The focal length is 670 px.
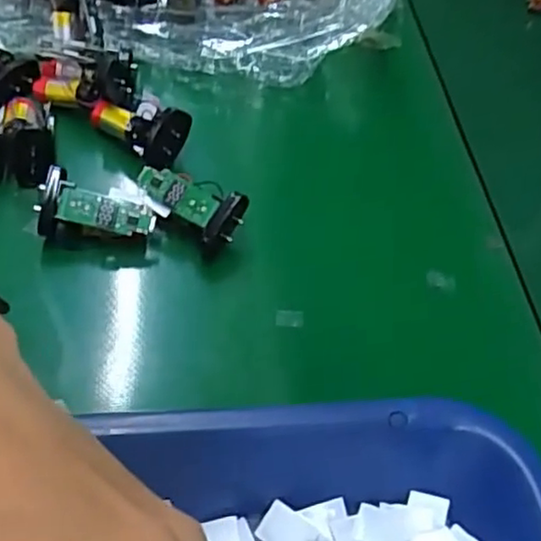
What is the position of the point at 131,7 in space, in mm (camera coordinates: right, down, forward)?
(-84, -159, 409)

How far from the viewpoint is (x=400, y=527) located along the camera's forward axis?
9.72 inches

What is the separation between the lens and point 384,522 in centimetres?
24.8

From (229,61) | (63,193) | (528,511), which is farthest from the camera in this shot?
(229,61)

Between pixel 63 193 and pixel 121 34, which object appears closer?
pixel 63 193

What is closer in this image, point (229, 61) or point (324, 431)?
point (324, 431)

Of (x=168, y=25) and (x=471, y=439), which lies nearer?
(x=471, y=439)

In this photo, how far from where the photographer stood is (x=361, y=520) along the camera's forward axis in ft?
0.815

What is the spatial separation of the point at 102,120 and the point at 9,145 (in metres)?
0.058

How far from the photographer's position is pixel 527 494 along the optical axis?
9.22 inches

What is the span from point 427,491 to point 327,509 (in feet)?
0.130

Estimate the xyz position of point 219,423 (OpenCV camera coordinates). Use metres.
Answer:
(-0.018, 0.054, 0.237)

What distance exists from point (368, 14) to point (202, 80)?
108mm

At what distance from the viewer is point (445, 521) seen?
0.820 feet

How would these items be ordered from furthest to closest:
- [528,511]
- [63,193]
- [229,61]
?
1. [229,61]
2. [63,193]
3. [528,511]

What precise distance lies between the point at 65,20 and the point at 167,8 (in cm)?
6.1

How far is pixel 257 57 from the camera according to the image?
1.341 feet

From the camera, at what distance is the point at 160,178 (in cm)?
32.0

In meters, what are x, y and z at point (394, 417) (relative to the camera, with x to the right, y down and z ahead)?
(0.046, 0.054, 0.244)

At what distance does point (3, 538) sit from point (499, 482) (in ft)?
0.599

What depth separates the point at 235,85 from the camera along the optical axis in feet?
1.384

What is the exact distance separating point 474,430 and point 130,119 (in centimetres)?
22.8

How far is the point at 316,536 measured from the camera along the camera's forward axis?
0.790ft
